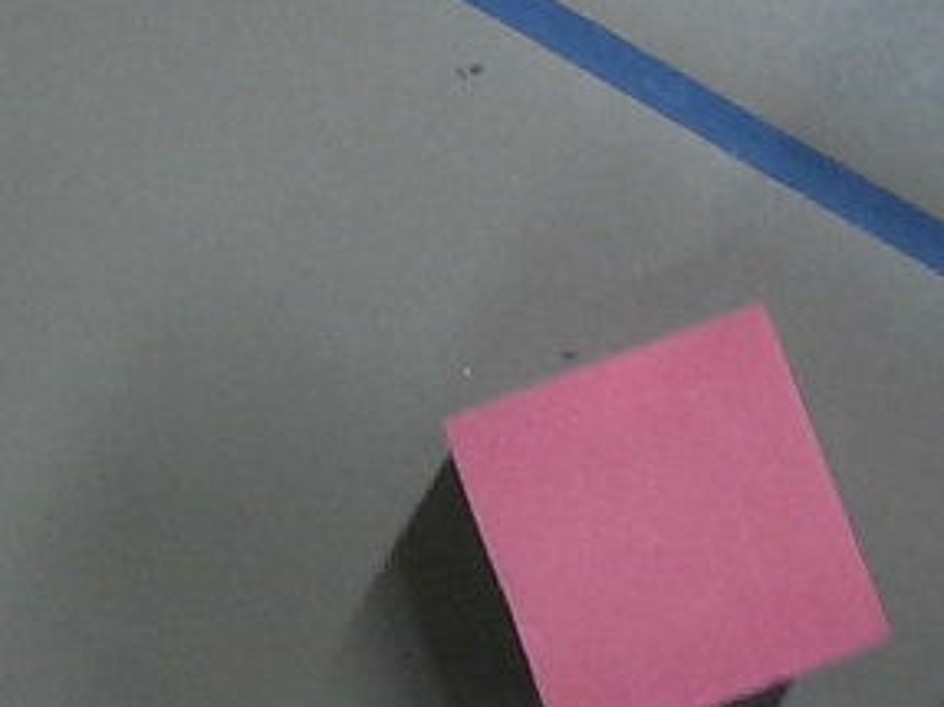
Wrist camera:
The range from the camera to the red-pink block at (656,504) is 0.259 m.
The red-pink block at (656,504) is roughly 0.059 m across.
